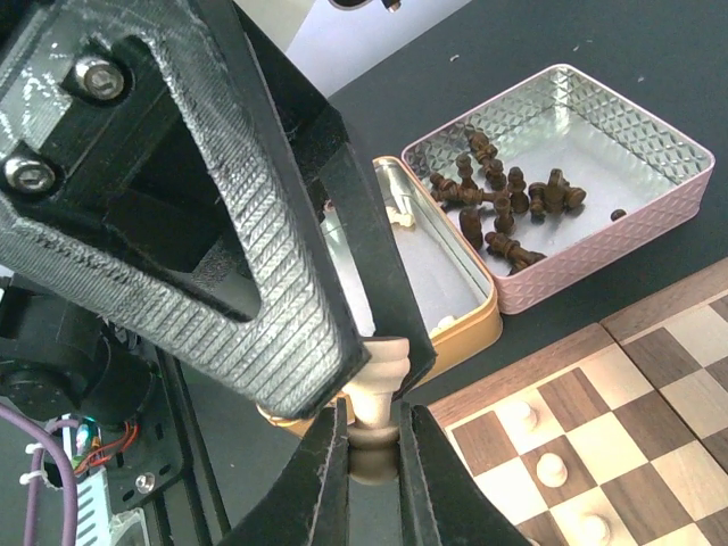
[request] Give me the depth of the spot at (211, 156). Answer in inches. Roughly is fine. Number only.
[reply] 3
[request] checking depth order, the spot at (576, 112) or the spot at (435, 461) nearer the camera?
[reply] spot at (435, 461)
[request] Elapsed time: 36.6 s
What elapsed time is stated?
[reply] The stated elapsed time is 36.6 seconds.
[request] please estimate depth for the spot at (470, 102)
Answer in inches. Roughly is fine. Number only.
[reply] 19
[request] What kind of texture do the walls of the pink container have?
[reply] An embossed diamond pattern.
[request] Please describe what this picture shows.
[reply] A black robotic gripper holds a light-coloured chess piece beside a wooden chessboard, with two open metal tins nearby, one of which contains dark brown chess pieces.
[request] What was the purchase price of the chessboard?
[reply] The photo cannot show that.
[request] How far off is the pink tin at (620, 137) from whoever took this picture? Answer in inches. Roughly is fine. Number only.
[reply] 15
